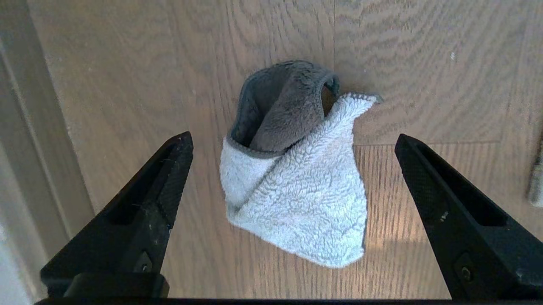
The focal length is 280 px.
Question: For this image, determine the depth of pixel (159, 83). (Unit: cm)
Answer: Close to 22cm.

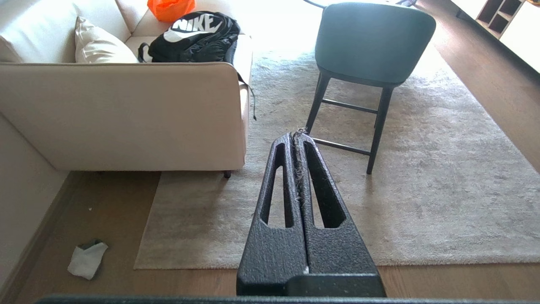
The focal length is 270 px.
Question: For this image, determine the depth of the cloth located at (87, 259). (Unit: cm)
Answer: Close to 107cm.

